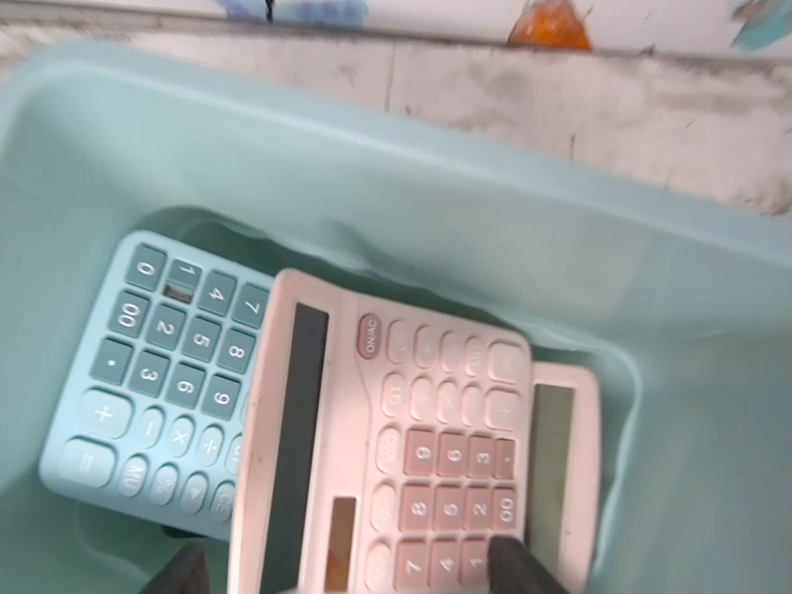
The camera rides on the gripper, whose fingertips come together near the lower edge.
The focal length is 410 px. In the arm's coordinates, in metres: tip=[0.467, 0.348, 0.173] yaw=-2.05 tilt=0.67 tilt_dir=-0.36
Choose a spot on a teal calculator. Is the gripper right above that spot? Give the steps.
Teal calculator: at (141, 451)
Spot straight below the gripper: (356, 511)
Gap right in the image: about -0.093 m
Gap up in the image: about 0.019 m
Image right, in the arm's axes = (cos(yaw), sin(yaw)) = (cos(-2.05), sin(-2.05)) = (-0.461, -0.887)
Image up, in the arm's axes = (-sin(yaw), cos(yaw)) = (0.887, -0.461)
Move = gap right * image right + gap up * image up = -0.093 * (-0.461, -0.887) + 0.019 * (0.887, -0.461) = (0.060, 0.074) m
New position = tip + move = (0.467, 0.348) + (0.060, 0.074) = (0.527, 0.422) m
Length of the move = sqrt(0.060^2 + 0.074^2) = 0.095 m
Lined up (within 0.02 m)? 0.095 >= 0.02, so no
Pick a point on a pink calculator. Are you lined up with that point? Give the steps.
Pink calculator: at (395, 395)
Spot straight below the gripper: (356, 511)
Gap right in the image: about 0.015 m
Gap up in the image: about 0.042 m
Image right, in the arm's axes = (cos(yaw), sin(yaw)) = (cos(-2.05), sin(-2.05)) = (-0.461, -0.887)
Image up, in the arm's axes = (-sin(yaw), cos(yaw)) = (0.887, -0.461)
Move = gap right * image right + gap up * image up = 0.015 * (-0.461, -0.887) + 0.042 * (0.887, -0.461) = (0.030, -0.033) m
New position = tip + move = (0.467, 0.348) + (0.030, -0.033) = (0.497, 0.315) m
Length of the move = sqrt(0.030^2 + (-0.033)^2) = 0.045 m
Lined up (within 0.02 m)? 0.045 >= 0.02, so no
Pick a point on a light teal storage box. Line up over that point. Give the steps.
Light teal storage box: at (428, 206)
Spot straight below the gripper: (356, 511)
Gap right in the image: about 0.026 m
Gap up in the image: about 0.097 m
Image right, in the arm's axes = (cos(yaw), sin(yaw)) = (cos(-2.05), sin(-2.05)) = (-0.461, -0.887)
Image up, in the arm's axes = (-sin(yaw), cos(yaw)) = (0.887, -0.461)
Move = gap right * image right + gap up * image up = 0.026 * (-0.461, -0.887) + 0.097 * (0.887, -0.461) = (0.074, -0.068) m
New position = tip + move = (0.467, 0.348) + (0.074, -0.068) = (0.541, 0.280) m
Length of the move = sqrt(0.074^2 + (-0.068)^2) = 0.100 m
Lined up before the move (within 0.02 m)? 0.100 >= 0.02, so no
